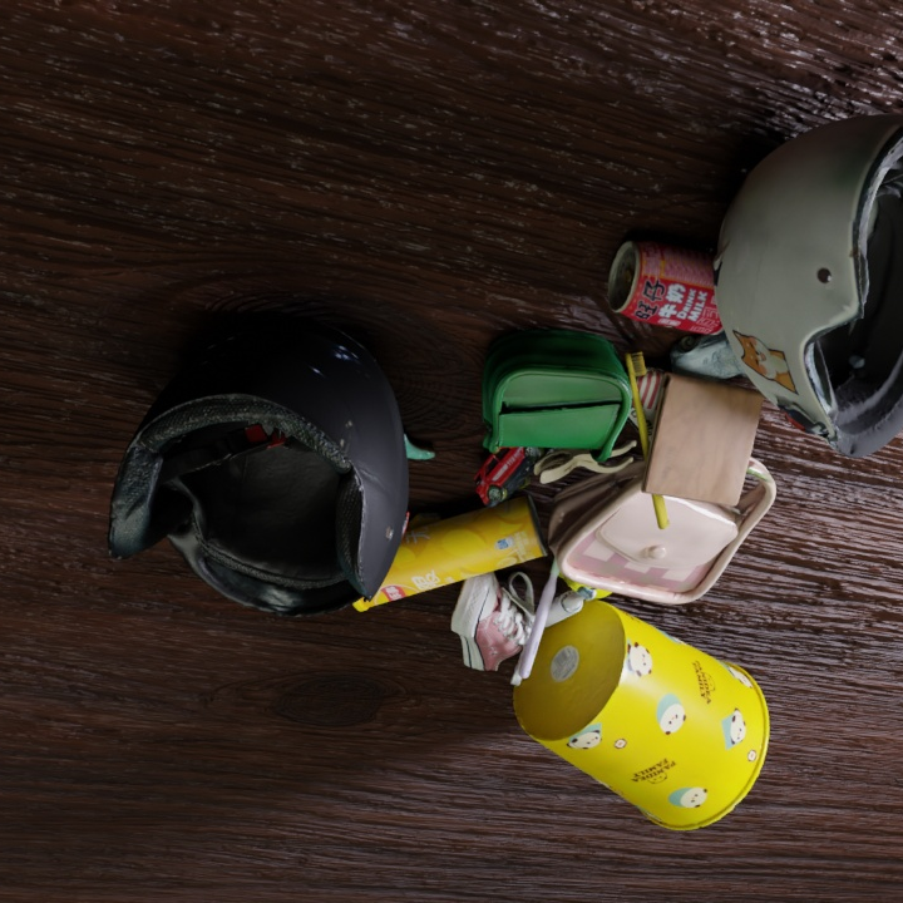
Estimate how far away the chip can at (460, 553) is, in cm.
122.8
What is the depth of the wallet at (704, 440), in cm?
106.9
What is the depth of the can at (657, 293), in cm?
95.9
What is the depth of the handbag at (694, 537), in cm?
118.9
